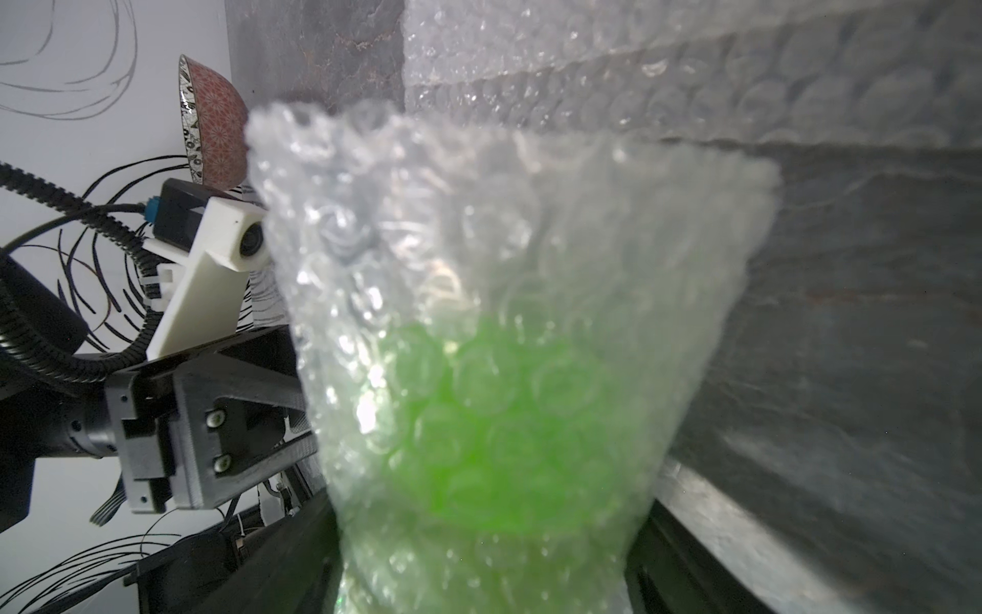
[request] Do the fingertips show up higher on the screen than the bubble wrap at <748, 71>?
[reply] no
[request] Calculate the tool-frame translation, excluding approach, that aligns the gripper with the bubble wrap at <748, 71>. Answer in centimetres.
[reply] 6.0 cm to the right and 9.8 cm up
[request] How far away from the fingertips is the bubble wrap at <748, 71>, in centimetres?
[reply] approximately 11.8 cm
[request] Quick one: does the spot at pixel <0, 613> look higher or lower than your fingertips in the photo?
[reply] lower
